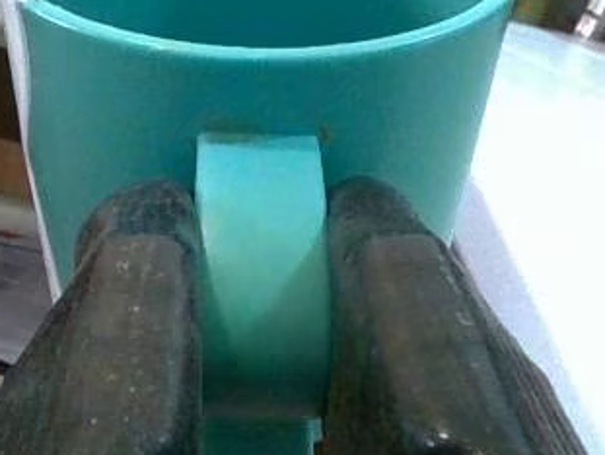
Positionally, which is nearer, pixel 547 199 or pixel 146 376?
pixel 146 376

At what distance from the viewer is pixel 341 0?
0.496ft

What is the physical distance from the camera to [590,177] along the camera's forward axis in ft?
1.53

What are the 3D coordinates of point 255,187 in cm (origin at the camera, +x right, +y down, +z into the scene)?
(-0.5, -0.4, 8.5)

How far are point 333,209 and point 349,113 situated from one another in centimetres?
1.3

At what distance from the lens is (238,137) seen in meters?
0.09

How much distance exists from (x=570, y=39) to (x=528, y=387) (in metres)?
0.78

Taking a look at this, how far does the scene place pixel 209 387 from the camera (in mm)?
80

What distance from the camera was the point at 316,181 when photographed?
0.284ft

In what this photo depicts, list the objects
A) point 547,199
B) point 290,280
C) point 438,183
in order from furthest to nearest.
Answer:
point 547,199 > point 438,183 > point 290,280

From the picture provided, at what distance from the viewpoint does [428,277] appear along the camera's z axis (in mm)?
72

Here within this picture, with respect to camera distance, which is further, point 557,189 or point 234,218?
point 557,189

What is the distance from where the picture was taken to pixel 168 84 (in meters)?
0.09

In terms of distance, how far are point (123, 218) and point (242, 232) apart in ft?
0.04

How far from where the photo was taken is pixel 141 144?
94mm

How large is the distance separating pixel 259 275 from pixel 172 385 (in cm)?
2.2

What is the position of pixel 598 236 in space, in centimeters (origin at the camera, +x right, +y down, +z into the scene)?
(14.2, 0.4, 40.0)
